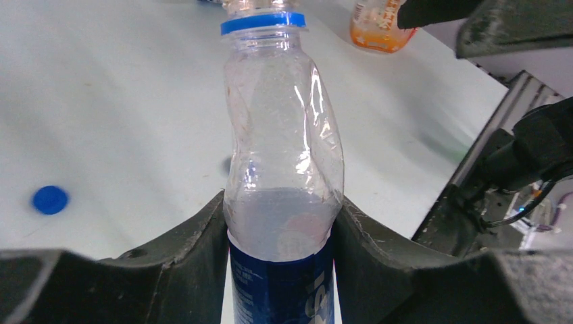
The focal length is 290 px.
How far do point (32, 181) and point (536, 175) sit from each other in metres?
0.608

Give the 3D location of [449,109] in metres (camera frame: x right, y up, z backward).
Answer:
(0.286, 0.095, -0.512)

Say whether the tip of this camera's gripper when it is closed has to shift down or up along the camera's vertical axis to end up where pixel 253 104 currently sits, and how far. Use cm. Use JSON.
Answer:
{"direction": "up", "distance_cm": 3.6}

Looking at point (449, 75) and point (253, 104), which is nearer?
point (253, 104)

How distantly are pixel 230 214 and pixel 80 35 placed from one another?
0.490 meters

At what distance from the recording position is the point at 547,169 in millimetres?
345

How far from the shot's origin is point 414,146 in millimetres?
454

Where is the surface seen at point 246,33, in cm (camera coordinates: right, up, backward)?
(-1.4, 4.2, -9.3)

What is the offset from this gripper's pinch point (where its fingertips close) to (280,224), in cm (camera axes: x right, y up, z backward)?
(0.0, -0.3, 5.4)

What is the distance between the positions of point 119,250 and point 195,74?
265 mm

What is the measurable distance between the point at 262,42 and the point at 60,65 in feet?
1.466

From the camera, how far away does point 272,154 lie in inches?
3.68

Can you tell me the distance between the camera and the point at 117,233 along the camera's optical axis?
312mm

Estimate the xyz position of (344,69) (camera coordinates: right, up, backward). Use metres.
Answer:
(0.098, 0.163, -0.507)

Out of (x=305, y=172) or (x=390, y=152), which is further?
(x=390, y=152)

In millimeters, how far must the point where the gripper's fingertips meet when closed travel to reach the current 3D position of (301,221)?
53

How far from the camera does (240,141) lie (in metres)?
0.097

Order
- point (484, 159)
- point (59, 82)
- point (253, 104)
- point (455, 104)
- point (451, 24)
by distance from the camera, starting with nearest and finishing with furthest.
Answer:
point (253, 104) → point (59, 82) → point (484, 159) → point (455, 104) → point (451, 24)

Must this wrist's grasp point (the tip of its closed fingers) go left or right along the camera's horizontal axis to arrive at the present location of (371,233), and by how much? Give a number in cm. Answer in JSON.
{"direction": "right", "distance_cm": 2.8}

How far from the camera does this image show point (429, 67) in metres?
0.556

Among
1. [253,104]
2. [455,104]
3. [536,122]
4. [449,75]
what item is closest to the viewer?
[253,104]

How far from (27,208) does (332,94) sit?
1.378ft

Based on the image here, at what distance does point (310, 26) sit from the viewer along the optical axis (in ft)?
1.782

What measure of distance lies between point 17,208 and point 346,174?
38.4 centimetres

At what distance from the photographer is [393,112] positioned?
1.575ft

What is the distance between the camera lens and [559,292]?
0.100ft

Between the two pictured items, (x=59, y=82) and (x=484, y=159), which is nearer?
(x=59, y=82)
